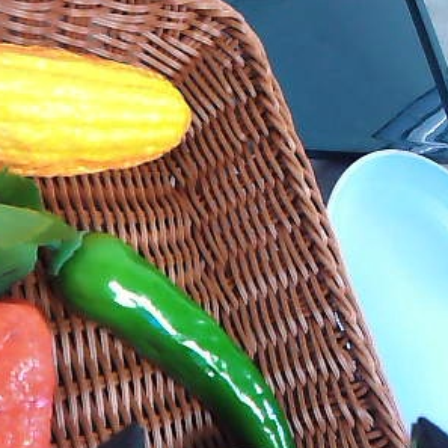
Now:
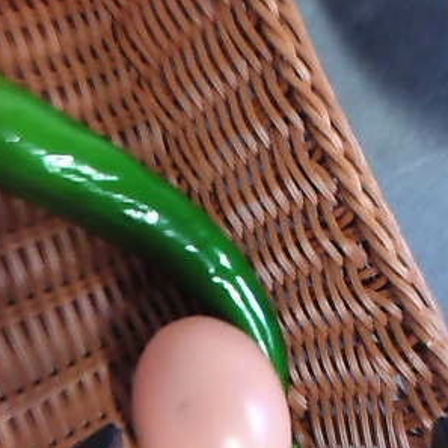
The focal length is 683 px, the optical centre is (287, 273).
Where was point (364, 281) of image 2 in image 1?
[370, 440]
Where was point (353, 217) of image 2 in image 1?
[367, 390]
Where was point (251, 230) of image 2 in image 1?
[282, 392]
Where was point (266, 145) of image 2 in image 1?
[304, 330]
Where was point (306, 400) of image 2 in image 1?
out of view
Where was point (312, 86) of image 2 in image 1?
[345, 294]
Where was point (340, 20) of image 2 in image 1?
hidden
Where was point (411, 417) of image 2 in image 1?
out of view
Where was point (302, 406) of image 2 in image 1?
out of view
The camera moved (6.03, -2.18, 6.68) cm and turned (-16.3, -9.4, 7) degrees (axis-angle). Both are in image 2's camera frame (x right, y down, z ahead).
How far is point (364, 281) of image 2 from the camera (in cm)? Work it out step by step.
Match in image 1: (370, 440)
Lens distortion: small
With the camera's turn undone = (370, 440) rotated by (16.3, 9.4, -7) degrees = (492, 226)
Shift in x = 492 − 364 = 128 px
Pixels from centre = 492 − 287 = 205 px
Depth = (focal length × move right − pixels from centre × move ahead) ÷ shift = (683 × 6.03 − 205 × 6.68) ÷ 128 = (4118.49 − 1369.4) ÷ 128 = 2749.09 ÷ 128 = 21.5 cm
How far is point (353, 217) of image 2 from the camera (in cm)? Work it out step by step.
Match in image 1: (367, 390)
Lens distortion: small
With the camera's turn undone = (367, 390) rotated by (16.3, 9.4, -7) degrees = (486, 177)
Shift in x = 486 − 353 = 133 px
Pixels from centre = 486 − 287 = 199 px
Depth = (focal length × move right − pixels from centre × move ahead) ÷ shift = (683 × 6.03 − 199 × 6.68) ÷ 133 = (4118.49 − 1329.32) ÷ 133 = 2789.17 ÷ 133 = 21.0 cm
